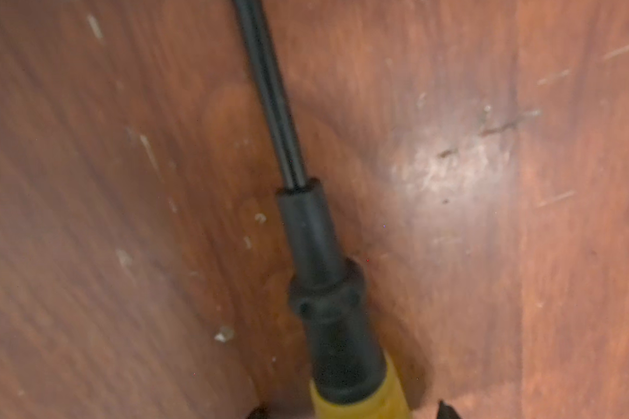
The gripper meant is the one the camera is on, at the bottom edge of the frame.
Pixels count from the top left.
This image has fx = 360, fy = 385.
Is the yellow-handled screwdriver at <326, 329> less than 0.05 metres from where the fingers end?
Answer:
yep
